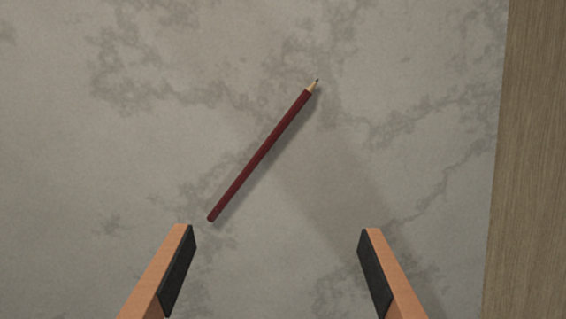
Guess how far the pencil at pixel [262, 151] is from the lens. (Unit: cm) 18.3 centimetres
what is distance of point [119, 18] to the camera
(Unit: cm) 15.3 centimetres
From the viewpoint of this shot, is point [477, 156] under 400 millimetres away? yep
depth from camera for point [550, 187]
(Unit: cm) 109.5 centimetres
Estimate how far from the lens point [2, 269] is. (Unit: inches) 7.9 inches
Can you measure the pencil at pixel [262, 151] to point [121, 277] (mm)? 179 millimetres
